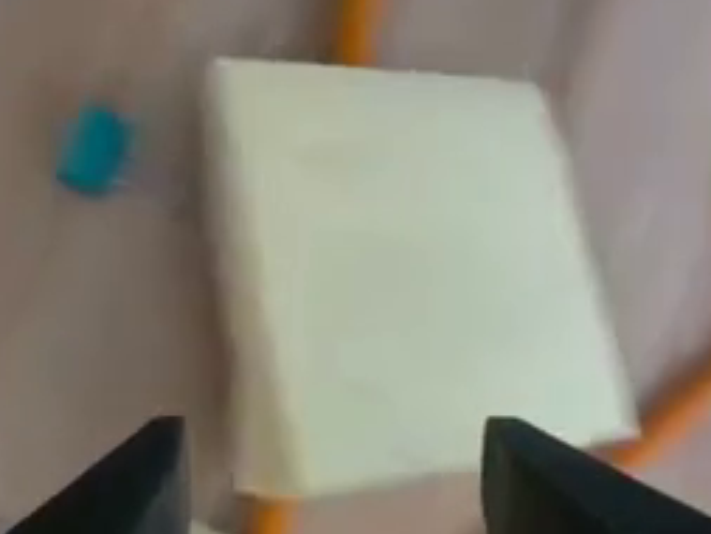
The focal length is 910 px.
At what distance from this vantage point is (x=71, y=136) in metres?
0.166

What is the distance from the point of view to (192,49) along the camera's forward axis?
0.180m

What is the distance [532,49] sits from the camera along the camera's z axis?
0.713ft

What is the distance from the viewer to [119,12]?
17.5 centimetres

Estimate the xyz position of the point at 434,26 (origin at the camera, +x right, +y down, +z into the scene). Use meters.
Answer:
(0.017, -0.053, 0.207)

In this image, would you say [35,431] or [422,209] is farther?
[422,209]

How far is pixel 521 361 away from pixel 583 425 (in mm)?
18

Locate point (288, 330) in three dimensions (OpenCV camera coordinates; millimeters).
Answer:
(-12, 11, 155)

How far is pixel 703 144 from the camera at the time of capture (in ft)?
0.772

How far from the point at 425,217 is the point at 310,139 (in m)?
0.027

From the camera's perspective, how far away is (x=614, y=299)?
0.706 feet

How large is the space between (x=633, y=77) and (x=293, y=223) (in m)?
0.110

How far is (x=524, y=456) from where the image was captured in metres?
0.096

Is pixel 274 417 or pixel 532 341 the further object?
pixel 532 341

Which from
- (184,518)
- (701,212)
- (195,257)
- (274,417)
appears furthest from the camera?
(701,212)

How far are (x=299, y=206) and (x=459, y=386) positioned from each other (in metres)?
0.044

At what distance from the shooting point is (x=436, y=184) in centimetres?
17.9

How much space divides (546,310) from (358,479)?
2.17 inches

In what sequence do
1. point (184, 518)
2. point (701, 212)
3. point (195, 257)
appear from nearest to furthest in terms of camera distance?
1. point (184, 518)
2. point (195, 257)
3. point (701, 212)

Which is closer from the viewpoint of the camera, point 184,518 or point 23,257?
point 184,518

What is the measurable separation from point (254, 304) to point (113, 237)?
0.032 metres

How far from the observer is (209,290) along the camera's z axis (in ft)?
0.569

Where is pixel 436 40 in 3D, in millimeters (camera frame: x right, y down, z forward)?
(17, -50, 206)
